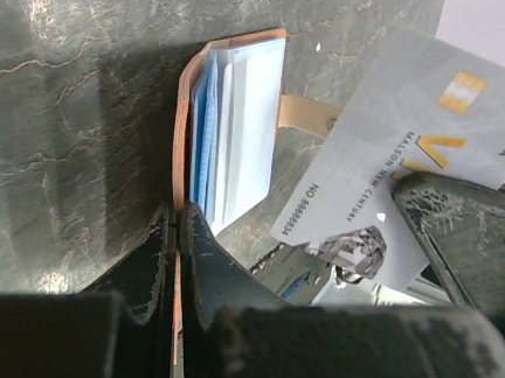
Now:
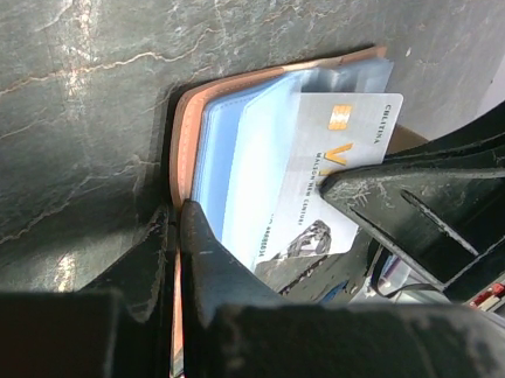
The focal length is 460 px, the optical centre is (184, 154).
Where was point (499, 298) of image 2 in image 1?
hidden
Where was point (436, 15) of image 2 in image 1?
[340, 12]
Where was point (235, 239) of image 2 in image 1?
hidden
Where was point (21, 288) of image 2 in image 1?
out of view
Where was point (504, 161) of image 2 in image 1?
moved
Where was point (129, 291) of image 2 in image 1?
on the gripper
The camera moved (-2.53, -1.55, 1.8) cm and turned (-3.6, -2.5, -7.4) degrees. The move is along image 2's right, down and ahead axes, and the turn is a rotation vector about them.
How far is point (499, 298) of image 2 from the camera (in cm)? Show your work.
Same point in image 1: hidden, so can't triangulate
Estimated depth ≈ 20.8 cm
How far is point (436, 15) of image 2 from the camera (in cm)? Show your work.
Same point in image 1: (340, 12)
Lens distortion: small
With the camera's turn undone = (340, 12) rotated by (3.6, 2.5, 7.4) degrees = (386, 1)
Parallax in x = 386 - 436 = -50 px
Pixels from centre = 386 - 184 = 202 px
Depth = (focal length * move right - pixels from centre * move ahead) / parallax = (460 * (-2.53) - 202 * 1.8) / (-50) = (-1163.8 - 363.6) / (-50) = -1527.4 / (-50) = 30.5 cm
